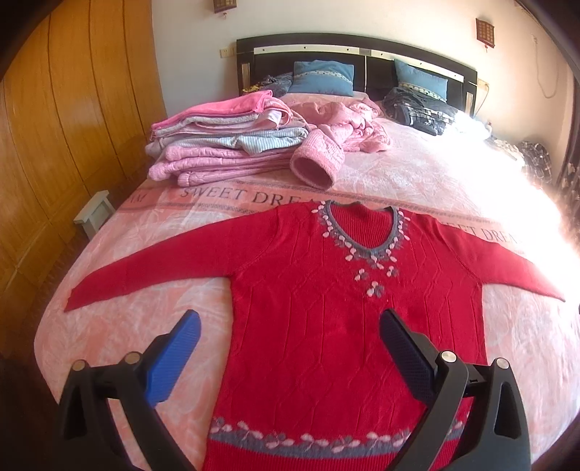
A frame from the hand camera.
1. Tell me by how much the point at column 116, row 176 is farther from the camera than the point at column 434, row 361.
Roughly 47.9 inches.
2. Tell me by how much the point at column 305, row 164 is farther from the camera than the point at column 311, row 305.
Roughly 7.9 inches.
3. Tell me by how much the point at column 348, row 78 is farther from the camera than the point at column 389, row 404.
Roughly 37.8 inches.
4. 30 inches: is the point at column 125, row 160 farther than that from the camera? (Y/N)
Y.
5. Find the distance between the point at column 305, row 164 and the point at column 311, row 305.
Roughly 13.6 inches.
